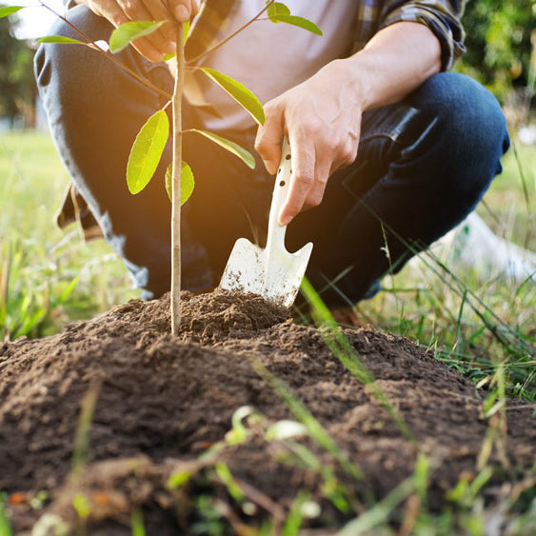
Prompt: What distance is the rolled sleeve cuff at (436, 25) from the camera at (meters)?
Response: ~1.27 metres.

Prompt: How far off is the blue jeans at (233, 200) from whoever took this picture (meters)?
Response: ~1.47 metres.

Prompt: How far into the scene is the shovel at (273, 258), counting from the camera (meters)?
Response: ~1.15 metres.

